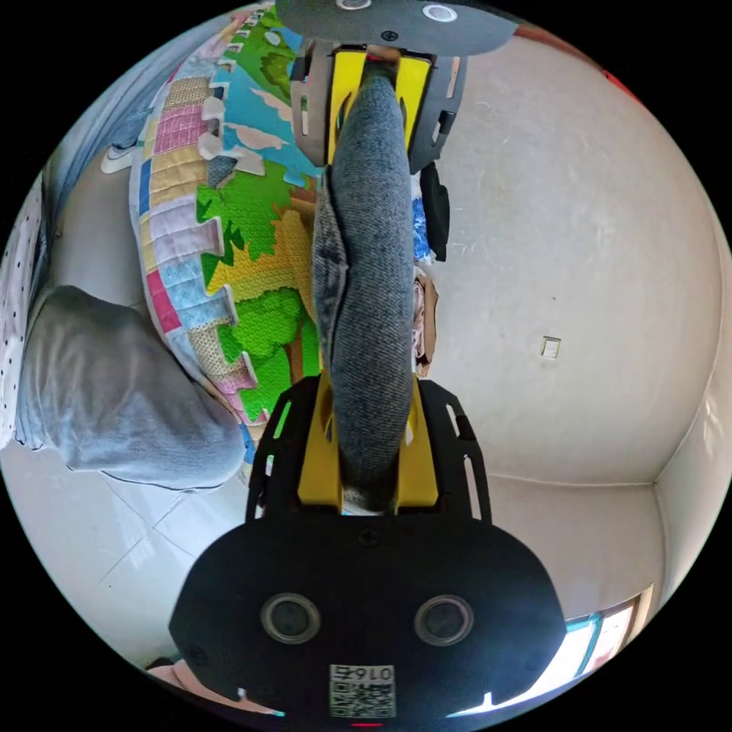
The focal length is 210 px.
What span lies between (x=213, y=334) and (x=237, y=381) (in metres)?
0.10

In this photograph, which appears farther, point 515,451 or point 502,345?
point 515,451

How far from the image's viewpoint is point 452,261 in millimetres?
1165

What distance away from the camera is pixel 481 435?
1.63 metres

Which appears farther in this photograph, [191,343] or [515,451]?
[515,451]

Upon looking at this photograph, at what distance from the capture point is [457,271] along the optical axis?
1.19 m

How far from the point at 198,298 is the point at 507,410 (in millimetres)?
1851

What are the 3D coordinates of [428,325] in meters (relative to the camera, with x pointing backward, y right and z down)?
(-1.068, 0.331, -0.245)

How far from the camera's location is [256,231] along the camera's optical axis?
0.31 meters

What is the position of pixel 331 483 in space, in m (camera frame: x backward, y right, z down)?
(-0.063, -0.011, 0.036)

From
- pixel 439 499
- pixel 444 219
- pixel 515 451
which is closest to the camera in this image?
pixel 439 499

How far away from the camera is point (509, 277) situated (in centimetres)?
104.3

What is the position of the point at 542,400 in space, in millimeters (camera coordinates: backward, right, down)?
(-1233, 1297, 204)

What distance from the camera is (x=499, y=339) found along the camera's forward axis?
1255mm

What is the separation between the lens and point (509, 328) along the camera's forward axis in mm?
1183

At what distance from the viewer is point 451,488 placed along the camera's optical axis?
0.06 meters

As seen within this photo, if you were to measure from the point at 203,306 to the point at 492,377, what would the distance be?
1643mm

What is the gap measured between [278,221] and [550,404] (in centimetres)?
184.7

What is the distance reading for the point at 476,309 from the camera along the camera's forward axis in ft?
4.07

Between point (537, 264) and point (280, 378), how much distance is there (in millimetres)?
1445

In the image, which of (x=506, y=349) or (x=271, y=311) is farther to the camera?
(x=506, y=349)

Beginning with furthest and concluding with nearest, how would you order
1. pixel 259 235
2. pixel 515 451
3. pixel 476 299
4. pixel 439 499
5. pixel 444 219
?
pixel 515 451 > pixel 476 299 > pixel 444 219 > pixel 259 235 > pixel 439 499

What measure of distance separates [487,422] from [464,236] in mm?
1395
